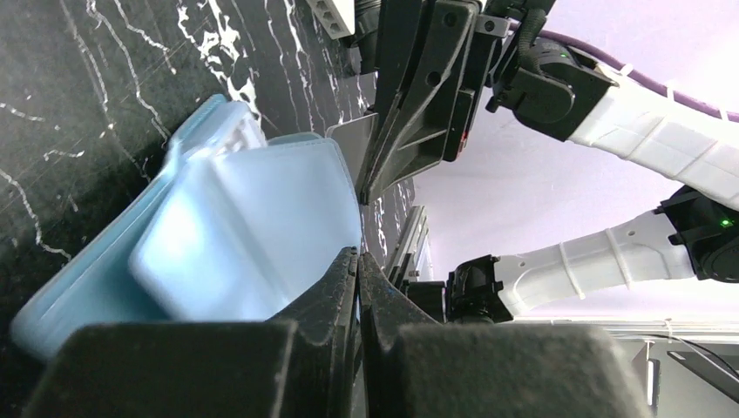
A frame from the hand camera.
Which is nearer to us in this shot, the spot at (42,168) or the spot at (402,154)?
The spot at (42,168).
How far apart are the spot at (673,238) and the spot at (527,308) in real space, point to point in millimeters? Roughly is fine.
171 mm.
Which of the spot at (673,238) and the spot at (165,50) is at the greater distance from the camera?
The spot at (673,238).
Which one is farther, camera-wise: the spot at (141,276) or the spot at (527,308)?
The spot at (527,308).
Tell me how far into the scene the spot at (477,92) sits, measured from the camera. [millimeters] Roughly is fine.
248 mm.
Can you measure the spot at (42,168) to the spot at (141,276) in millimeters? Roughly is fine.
46 mm.
